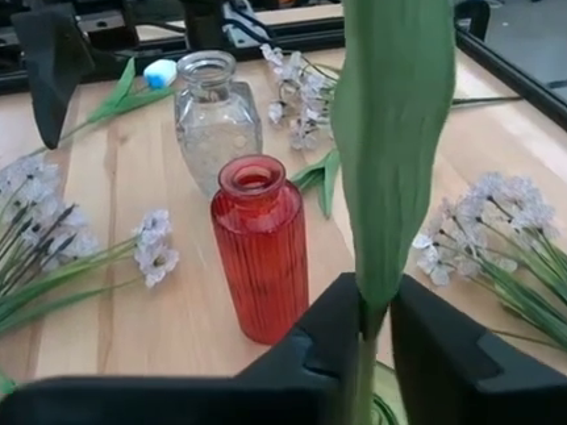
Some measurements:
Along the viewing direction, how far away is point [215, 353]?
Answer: 11.6 inches.
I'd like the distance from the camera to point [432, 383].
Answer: 2.8 inches.
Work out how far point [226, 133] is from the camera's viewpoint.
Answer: 13.4 inches.
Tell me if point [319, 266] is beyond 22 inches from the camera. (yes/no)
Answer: No.
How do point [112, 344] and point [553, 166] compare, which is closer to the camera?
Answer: Point [112, 344].
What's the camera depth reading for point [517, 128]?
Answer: 18.0 inches.
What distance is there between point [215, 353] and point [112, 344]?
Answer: 2.9 inches.
